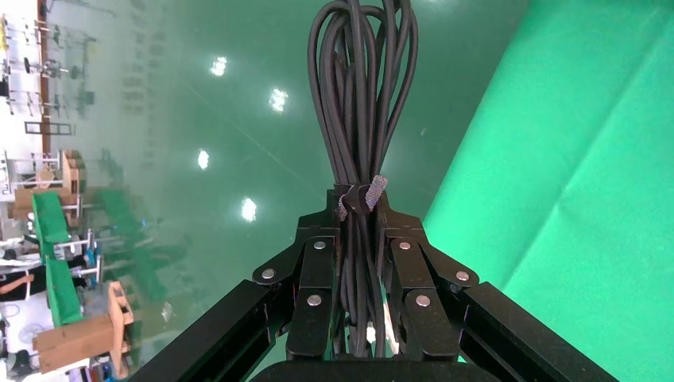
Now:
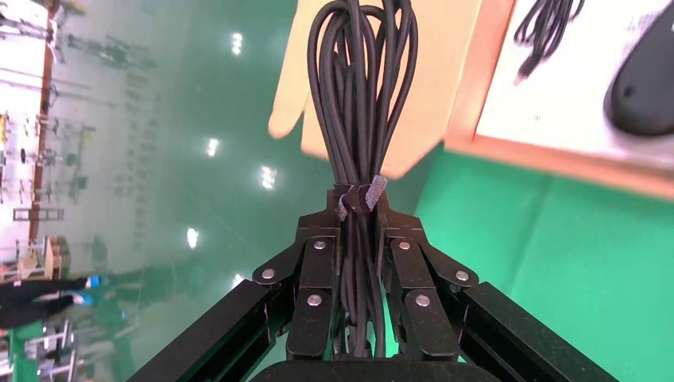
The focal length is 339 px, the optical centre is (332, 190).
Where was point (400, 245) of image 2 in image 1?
on the gripper
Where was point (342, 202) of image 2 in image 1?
on the gripper
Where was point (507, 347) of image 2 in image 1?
on the gripper
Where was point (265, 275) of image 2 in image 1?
on the gripper
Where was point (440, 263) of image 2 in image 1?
on the gripper
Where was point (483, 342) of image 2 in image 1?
on the gripper
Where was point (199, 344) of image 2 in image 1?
on the gripper
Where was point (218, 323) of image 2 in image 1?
on the gripper
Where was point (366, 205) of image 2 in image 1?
on the gripper
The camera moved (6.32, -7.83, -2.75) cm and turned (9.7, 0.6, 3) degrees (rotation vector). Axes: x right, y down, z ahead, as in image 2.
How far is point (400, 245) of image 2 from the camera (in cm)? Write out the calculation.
Match in image 1: it moves with the camera, so can't triangulate
Estimated depth ≈ 11.9 cm
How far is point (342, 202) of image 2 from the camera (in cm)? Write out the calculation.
Match in image 1: it moves with the camera, so can't triangulate
Estimated depth ≈ 14.6 cm
